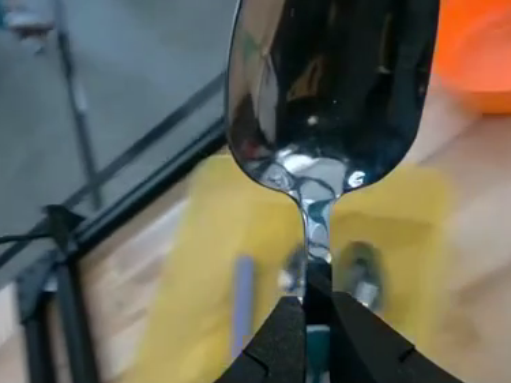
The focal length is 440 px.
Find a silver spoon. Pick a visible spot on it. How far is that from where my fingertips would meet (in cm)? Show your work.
Where the fingertips would meet: at (309, 313), depth ≈ 11.0 cm
Silver spoon: at (331, 81), depth ≈ 10.3 cm
Ahead = object depth - fingertip depth = 10.3 - 11.0 = -0.7 cm
Right of the fingertips ≈ 0.5 cm
Down from the fingertips ≈ -5.5 cm
Straight-line distance = √(ahead² + right² + down²) = √((-0.7)² + 0.5² + (-5.5)²) = 5.6 cm
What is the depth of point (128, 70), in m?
2.083
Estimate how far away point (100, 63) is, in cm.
222.5
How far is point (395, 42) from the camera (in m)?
0.101
